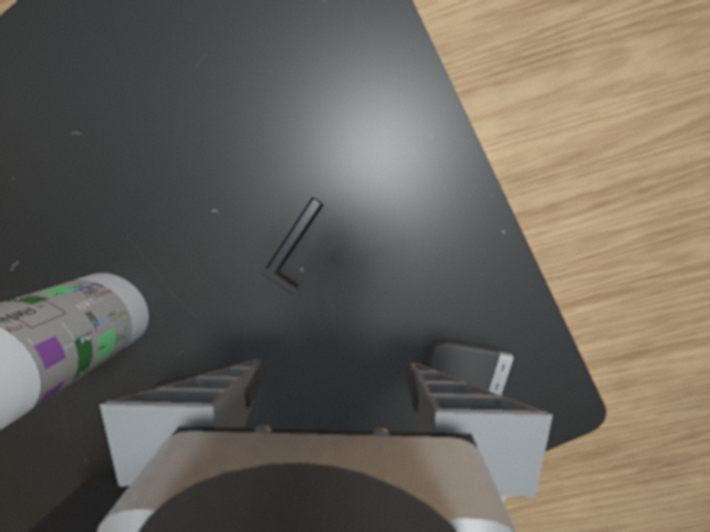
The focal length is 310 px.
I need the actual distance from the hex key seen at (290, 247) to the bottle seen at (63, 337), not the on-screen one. 11.9 cm
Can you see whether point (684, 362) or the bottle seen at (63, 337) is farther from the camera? point (684, 362)
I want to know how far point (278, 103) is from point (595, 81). 17.4 cm
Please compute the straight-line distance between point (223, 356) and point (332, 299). 8.7 cm
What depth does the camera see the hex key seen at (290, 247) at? 18.6 cm
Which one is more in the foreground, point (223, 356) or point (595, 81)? point (595, 81)
